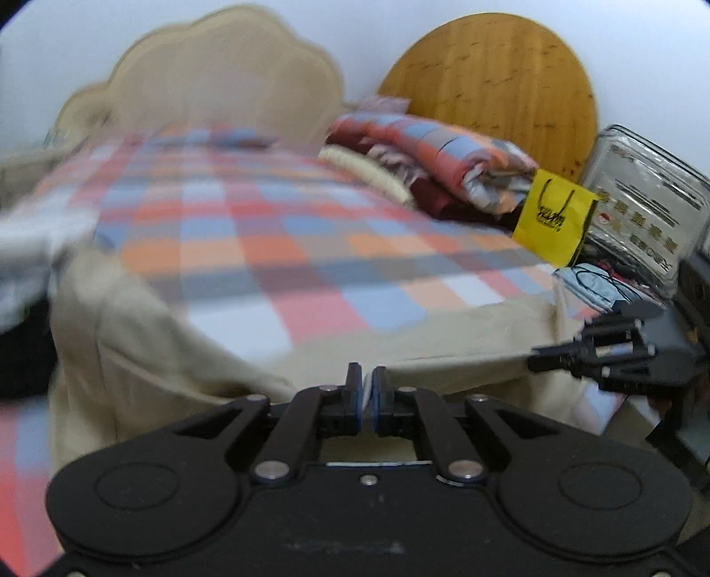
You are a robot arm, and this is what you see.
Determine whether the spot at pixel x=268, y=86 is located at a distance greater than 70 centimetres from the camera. Yep
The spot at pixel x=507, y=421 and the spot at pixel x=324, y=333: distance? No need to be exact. 32 centimetres
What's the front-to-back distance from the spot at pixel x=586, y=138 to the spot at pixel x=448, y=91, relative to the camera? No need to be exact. 52 centimetres
